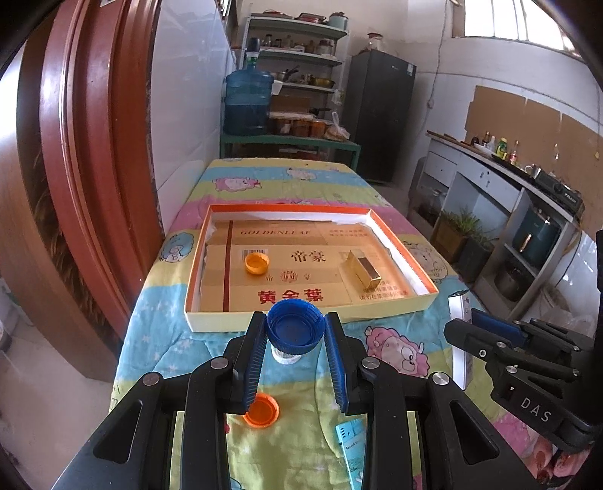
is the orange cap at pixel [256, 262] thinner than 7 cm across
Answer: yes
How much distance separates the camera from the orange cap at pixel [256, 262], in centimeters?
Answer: Looks like 29.4 cm.
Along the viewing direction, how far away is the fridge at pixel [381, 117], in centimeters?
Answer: 192.4 cm, roughly.
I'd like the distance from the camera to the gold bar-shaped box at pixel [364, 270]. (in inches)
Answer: About 11.8 in from the camera.
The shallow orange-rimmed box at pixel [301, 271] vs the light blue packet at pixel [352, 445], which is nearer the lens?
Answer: The light blue packet is closer.
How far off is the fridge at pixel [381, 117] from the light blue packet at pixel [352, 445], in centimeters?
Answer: I get 251.2 cm.
